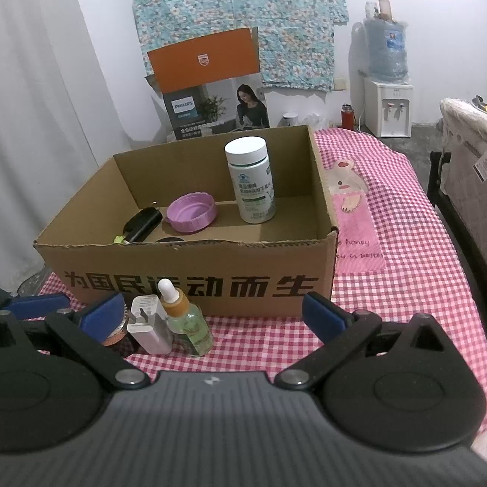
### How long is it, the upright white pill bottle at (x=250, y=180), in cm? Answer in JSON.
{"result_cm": 11.7}

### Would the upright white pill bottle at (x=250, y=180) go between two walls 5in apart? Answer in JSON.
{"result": true}

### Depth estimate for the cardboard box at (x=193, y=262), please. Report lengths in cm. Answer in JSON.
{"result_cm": 22.7}

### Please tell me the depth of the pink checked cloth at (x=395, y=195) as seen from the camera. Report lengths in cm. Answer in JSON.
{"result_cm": 34.2}

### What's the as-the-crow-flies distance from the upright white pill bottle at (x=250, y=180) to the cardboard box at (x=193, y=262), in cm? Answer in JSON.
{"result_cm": 15.5}

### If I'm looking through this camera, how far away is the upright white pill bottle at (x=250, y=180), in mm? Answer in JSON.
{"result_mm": 340}

